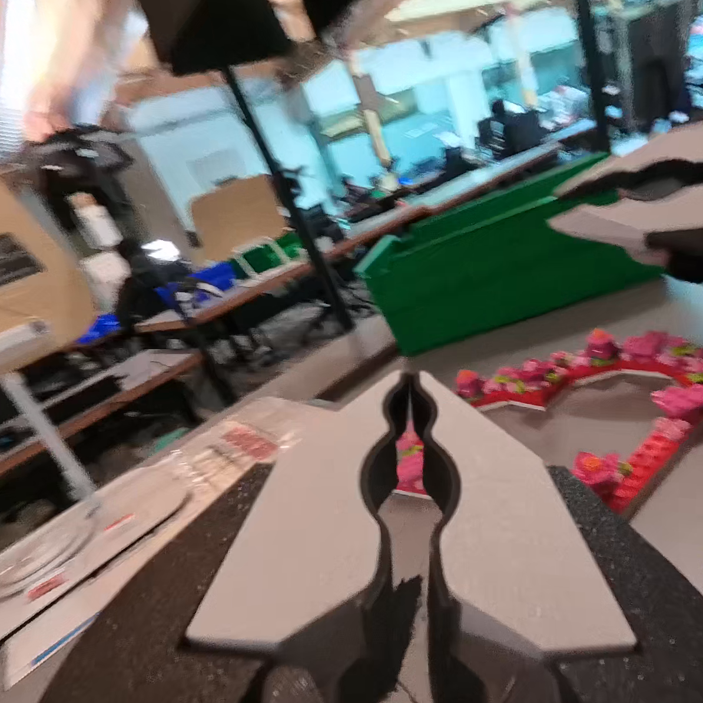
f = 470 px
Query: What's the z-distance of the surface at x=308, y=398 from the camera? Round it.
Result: 0.53 m
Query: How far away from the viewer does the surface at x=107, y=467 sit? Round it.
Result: 3.03 m
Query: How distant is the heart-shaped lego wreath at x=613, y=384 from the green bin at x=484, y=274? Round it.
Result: 0.19 m
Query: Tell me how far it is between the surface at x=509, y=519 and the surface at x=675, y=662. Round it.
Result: 0.03 m
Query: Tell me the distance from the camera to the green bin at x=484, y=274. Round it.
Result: 0.45 m
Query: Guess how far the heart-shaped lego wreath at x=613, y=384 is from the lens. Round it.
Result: 0.30 m
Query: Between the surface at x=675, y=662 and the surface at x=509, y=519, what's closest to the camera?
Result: the surface at x=675, y=662
